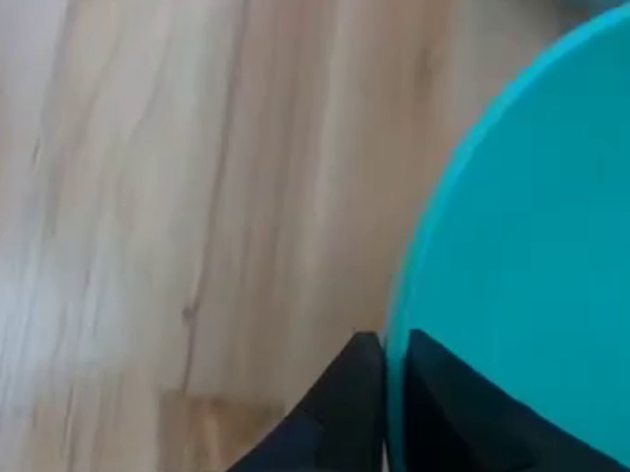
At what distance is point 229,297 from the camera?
7.43 inches

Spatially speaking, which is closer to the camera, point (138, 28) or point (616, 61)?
point (616, 61)

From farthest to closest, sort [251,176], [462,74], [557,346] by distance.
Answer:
[462,74] → [251,176] → [557,346]

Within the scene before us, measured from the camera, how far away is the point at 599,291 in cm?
13.5

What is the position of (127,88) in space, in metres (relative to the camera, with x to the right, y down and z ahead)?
(-0.060, -0.047, 0.193)

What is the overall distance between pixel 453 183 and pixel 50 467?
14.1 centimetres

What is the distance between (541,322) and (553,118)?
0.05 m

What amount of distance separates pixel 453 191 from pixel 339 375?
40mm

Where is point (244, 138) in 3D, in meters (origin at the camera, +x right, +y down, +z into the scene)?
(-0.023, -0.032, 0.199)

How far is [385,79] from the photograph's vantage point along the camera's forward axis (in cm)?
21.5

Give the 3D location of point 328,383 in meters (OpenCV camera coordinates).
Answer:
(0.002, 0.020, 0.081)

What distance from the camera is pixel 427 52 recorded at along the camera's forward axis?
22.1cm

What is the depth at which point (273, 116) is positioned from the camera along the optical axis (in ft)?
0.67

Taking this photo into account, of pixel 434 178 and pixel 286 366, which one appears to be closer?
pixel 286 366

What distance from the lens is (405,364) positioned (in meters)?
0.09

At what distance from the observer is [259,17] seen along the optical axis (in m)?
0.21

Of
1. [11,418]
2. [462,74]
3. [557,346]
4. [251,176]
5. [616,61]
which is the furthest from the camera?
[462,74]

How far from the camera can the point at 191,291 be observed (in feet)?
0.61

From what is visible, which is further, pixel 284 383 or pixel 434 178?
pixel 434 178

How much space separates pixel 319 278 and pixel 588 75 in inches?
4.27

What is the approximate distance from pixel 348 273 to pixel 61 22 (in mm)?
122

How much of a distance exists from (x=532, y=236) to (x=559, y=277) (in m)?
0.01

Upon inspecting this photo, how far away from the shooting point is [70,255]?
0.18 m
